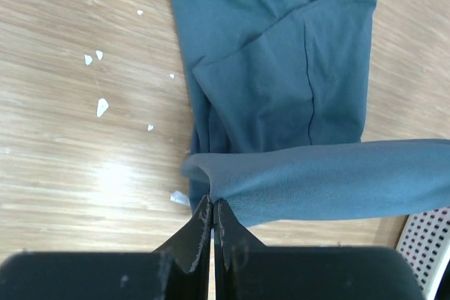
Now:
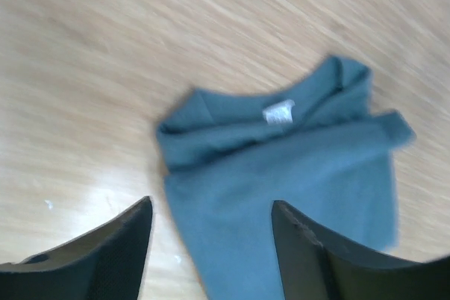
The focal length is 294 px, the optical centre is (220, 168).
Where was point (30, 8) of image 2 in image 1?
out of view
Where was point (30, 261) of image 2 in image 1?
on the gripper
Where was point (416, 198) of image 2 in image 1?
[432, 43]
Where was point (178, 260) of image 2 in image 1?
[173, 79]
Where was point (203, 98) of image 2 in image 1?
out of view
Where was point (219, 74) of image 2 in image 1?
out of view
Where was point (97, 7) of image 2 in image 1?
out of view
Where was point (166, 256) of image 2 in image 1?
[160, 71]
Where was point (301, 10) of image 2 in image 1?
out of view
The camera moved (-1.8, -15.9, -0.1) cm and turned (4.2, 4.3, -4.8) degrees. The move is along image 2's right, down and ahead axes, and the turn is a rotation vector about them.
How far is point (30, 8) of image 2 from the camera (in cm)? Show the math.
In image 1: out of view, so can't triangulate
Depth ≈ 19.2 cm
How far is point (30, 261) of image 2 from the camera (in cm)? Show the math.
In image 1: it moves with the camera, so can't triangulate
Depth ≈ 7.2 cm
